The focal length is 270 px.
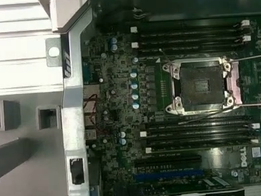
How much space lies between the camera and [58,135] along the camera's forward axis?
35.8 centimetres

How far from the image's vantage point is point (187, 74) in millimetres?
364

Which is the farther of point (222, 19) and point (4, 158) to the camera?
point (222, 19)

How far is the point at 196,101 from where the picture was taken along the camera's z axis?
14.32 inches

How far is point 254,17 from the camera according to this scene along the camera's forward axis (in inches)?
14.90

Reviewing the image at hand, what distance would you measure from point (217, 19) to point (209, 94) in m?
0.104

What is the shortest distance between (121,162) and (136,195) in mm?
209

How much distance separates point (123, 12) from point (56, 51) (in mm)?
132

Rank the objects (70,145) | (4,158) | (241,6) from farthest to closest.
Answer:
(241,6)
(4,158)
(70,145)

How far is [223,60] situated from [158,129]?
0.130 metres

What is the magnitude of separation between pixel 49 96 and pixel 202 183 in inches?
8.80

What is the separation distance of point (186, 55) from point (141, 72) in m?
0.067

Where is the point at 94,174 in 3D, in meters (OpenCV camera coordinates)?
(-0.038, 0.081, 0.277)

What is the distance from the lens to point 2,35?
36.2cm

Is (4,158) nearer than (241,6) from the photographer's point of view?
Yes

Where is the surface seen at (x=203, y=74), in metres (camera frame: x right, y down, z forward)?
(0.098, -0.032, 0.366)

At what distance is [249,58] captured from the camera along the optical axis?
0.372 m

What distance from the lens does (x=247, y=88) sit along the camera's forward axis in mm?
374

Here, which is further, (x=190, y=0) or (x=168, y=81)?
(x=168, y=81)

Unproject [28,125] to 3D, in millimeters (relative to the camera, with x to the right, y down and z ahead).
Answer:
(-140, 37, 355)

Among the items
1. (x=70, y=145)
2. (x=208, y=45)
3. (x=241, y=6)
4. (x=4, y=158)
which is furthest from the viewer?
(x=208, y=45)

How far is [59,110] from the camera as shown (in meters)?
0.323

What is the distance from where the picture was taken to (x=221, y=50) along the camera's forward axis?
370mm
